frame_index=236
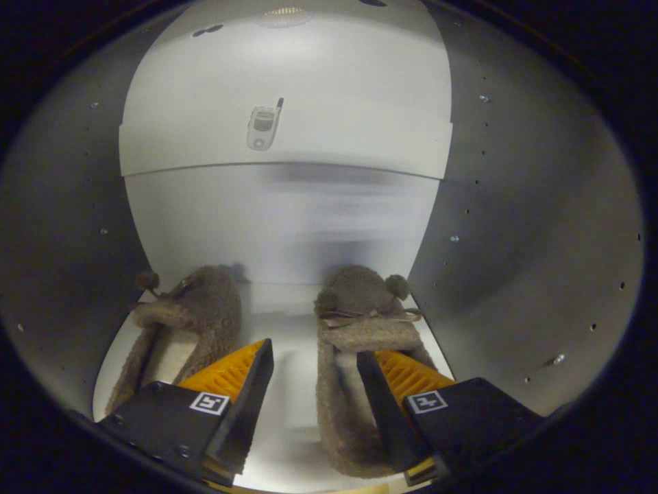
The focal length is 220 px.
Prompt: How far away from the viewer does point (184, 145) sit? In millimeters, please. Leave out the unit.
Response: 156

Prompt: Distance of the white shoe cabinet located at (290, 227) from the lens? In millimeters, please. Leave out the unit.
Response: 221

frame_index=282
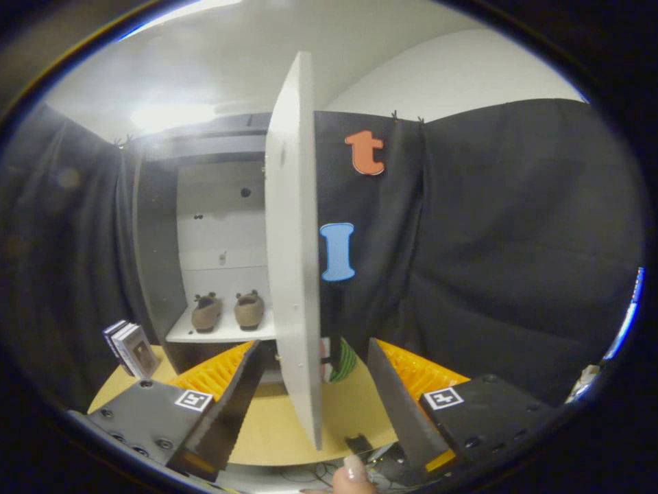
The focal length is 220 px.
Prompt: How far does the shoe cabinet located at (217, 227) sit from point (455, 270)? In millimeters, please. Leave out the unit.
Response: 964

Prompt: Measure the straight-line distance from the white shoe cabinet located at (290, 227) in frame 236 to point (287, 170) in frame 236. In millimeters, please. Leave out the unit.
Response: 64

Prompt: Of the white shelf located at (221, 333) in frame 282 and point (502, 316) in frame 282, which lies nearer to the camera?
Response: white shelf located at (221, 333) in frame 282

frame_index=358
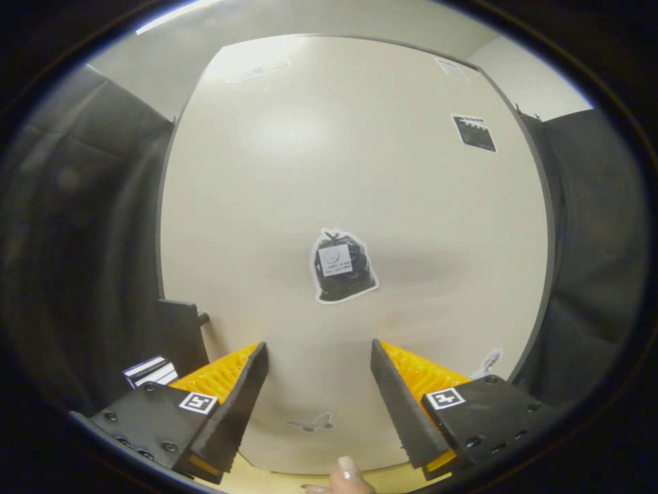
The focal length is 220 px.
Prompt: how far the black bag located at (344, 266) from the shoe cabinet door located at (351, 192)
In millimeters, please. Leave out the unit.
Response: 61

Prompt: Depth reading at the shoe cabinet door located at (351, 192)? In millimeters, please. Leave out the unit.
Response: 157

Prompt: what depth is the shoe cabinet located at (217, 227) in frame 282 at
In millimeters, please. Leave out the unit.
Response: 740

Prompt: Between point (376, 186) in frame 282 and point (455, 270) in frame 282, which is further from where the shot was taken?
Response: point (376, 186) in frame 282

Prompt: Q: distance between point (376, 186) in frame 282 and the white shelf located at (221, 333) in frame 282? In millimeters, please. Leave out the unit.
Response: 921

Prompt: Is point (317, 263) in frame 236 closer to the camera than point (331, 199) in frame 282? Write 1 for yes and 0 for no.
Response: 1

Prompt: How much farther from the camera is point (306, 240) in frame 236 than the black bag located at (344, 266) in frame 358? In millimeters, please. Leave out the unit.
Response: 79

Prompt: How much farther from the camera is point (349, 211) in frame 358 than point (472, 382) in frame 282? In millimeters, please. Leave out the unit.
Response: 88

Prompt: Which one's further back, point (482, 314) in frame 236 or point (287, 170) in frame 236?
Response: point (287, 170) in frame 236

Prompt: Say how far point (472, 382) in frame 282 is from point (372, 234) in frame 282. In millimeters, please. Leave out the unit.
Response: 977

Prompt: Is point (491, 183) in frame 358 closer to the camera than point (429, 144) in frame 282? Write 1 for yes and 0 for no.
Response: 1

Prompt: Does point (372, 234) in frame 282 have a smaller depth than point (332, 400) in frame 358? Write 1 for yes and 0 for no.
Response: 0

